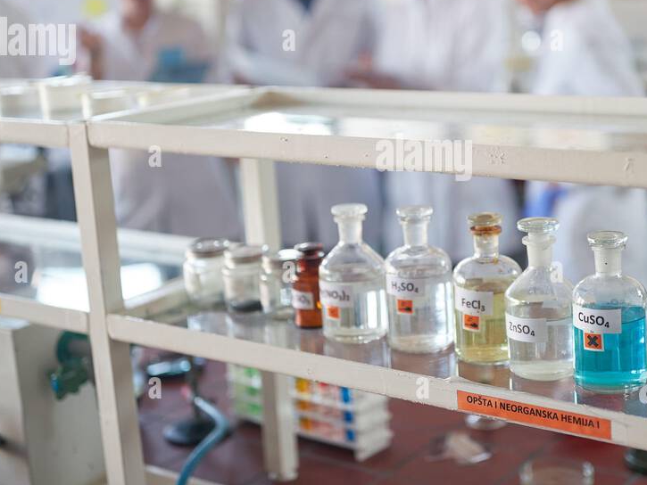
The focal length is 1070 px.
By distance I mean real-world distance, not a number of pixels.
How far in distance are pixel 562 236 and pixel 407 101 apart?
126 cm

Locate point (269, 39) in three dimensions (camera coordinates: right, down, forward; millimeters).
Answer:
(-181, -688, 3633)

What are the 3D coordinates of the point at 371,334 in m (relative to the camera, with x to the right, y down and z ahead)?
(0.07, 0.13, 1.53)

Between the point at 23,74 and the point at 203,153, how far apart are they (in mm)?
2174

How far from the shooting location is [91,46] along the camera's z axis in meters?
3.44

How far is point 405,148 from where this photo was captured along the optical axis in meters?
1.26

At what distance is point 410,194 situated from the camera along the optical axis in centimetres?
349

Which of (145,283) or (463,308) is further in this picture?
(145,283)

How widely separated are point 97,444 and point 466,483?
0.72 m

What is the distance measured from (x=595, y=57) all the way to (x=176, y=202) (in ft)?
4.29

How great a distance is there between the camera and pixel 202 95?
1.87m

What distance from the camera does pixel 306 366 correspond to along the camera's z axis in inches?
57.8

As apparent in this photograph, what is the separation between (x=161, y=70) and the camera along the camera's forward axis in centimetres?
346

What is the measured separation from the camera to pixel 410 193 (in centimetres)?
350

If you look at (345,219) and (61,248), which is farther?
(61,248)

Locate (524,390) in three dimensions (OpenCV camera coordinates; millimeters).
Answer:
(247, 182, 1310)

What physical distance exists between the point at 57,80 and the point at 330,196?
1527 millimetres

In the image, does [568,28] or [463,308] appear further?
[568,28]

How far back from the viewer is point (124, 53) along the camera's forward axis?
355cm

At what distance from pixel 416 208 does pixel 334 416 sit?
706 mm

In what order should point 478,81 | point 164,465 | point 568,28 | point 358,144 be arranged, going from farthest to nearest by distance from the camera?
1. point 478,81
2. point 568,28
3. point 164,465
4. point 358,144

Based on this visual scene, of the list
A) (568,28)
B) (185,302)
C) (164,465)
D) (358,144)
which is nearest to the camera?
(358,144)

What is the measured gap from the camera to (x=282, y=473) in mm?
2015
